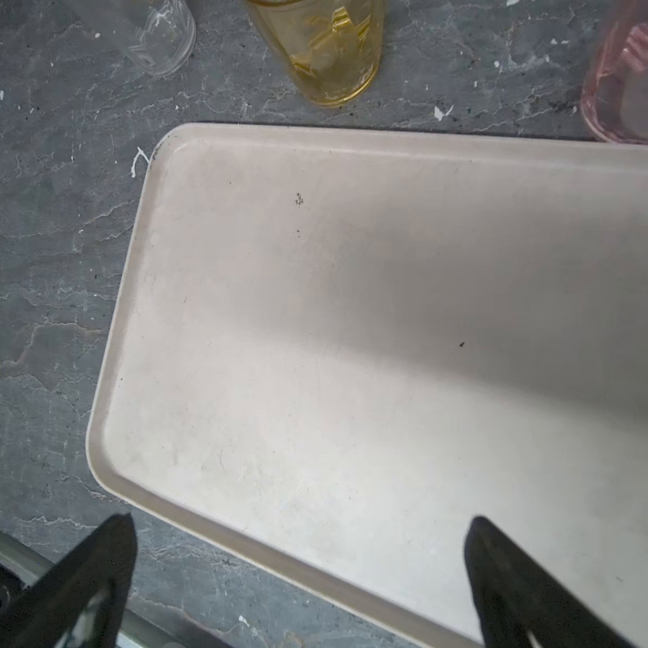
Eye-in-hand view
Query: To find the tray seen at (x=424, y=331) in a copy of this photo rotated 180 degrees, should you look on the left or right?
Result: Left.
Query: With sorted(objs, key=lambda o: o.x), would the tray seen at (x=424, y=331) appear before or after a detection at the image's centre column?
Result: After.
